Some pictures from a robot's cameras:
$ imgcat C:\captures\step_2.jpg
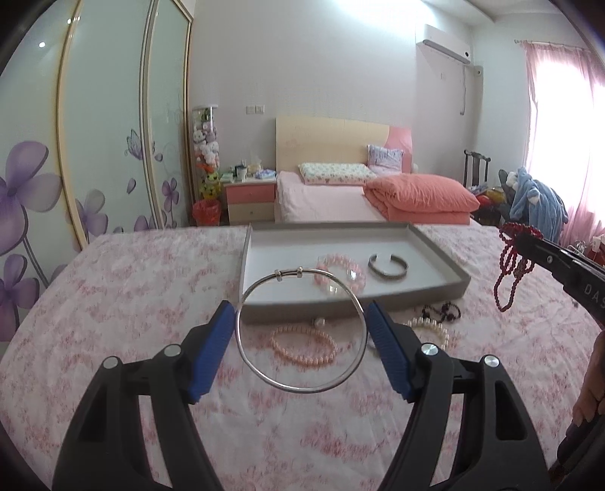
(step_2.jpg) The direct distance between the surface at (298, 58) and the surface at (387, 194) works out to 5.5 ft.
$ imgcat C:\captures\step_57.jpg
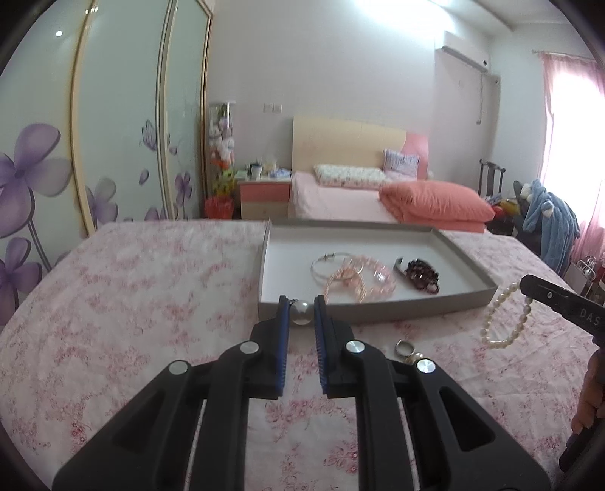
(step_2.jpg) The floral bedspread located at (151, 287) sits 1.0 ft from the camera.
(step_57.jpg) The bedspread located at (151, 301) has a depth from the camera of 0.8 ft.
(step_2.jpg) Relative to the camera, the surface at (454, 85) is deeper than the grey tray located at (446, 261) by 5.3 ft.
